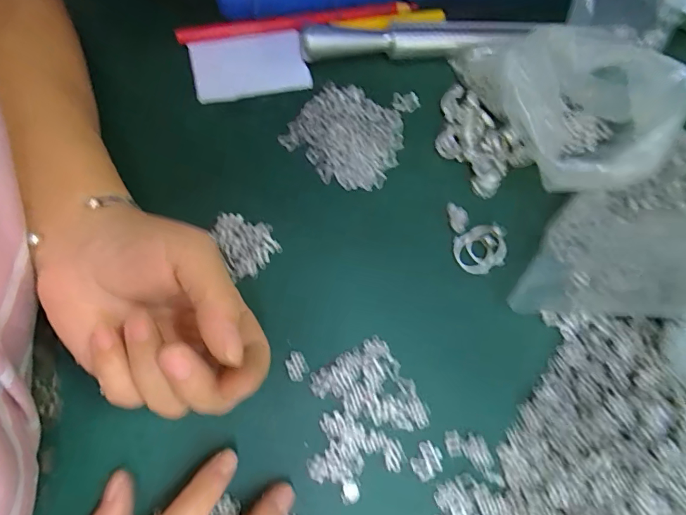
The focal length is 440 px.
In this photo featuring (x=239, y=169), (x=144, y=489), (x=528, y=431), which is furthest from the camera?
(x=239, y=169)

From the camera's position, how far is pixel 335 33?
0.291 meters

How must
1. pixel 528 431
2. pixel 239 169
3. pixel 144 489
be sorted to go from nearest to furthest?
pixel 144 489
pixel 528 431
pixel 239 169

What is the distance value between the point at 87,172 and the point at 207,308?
0.102 metres

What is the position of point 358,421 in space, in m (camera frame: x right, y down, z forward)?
(0.008, 0.093, 0.251)

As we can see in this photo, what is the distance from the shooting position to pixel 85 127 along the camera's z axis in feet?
0.756

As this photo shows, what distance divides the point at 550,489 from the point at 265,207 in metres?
0.229

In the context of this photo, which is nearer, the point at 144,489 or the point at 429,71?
the point at 144,489

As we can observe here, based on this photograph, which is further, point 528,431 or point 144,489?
point 528,431

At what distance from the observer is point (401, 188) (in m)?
0.289

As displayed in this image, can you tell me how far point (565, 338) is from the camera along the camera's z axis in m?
0.275

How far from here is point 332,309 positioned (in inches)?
11.66

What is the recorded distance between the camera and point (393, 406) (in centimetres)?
25.5

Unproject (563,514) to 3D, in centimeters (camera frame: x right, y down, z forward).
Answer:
(11.4, 13.3, 23.4)

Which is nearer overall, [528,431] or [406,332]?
[528,431]

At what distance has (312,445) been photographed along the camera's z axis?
0.809 feet

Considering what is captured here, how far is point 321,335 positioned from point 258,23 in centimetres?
21.7

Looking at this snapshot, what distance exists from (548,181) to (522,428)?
0.141m

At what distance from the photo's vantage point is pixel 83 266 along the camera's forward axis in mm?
190

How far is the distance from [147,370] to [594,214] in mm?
274

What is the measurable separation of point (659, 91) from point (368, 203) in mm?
169

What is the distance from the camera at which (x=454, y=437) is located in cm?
25.5

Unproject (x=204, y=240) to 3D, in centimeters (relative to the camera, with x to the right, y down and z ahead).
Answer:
(-6.2, -0.8, 19.3)
